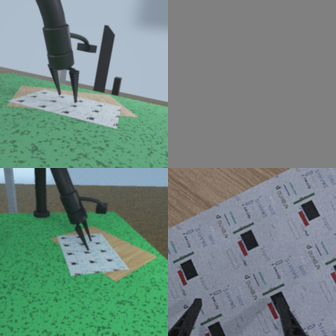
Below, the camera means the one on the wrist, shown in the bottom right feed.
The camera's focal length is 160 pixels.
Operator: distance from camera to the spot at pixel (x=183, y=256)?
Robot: 167 millimetres.
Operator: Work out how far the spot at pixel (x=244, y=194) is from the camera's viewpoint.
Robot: 169 millimetres.
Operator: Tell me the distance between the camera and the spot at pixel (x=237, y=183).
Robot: 171 millimetres.
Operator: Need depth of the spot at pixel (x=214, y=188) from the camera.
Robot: 172 millimetres.
